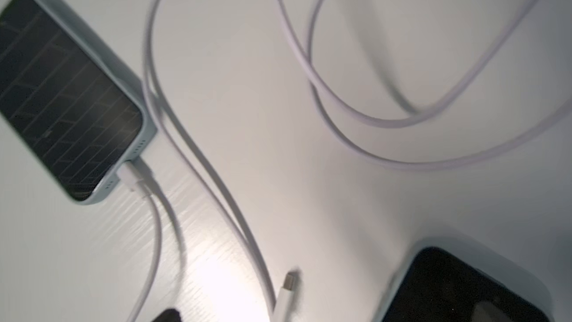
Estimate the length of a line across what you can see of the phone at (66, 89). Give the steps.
True span ≈ 7.5 cm
Edges: (18, 135), (101, 56)
Span in the image = √((101 - 18)² + (135 - 56)²) = 115 px
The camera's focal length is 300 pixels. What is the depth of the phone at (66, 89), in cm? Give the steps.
Depth = focal length × true span / span in the image = 300 × 7.5 / 115 = 19.6 cm
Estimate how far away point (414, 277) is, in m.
0.154
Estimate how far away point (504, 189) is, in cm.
16.2
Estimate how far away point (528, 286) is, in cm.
15.4
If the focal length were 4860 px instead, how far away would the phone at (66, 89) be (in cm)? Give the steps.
Depth = focal length × true span / span in the image = 4860 × 7.5 / 115 = 317.0 cm
